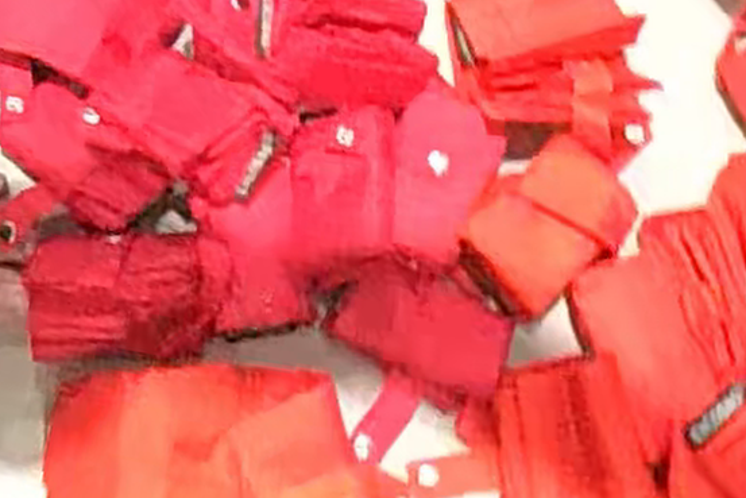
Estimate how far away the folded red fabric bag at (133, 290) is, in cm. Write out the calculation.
Edge pixels: (25, 289), (218, 287)
True span ≈ 10.4 cm
Apparent span = sqrt((218 - 25)^2 + (289 - 287)^2) = 193 px
Focal length ≈ 1070 px
Distance = focal length * true span / apparent span = 1070 * 10.4 / 193 = 57.7 cm
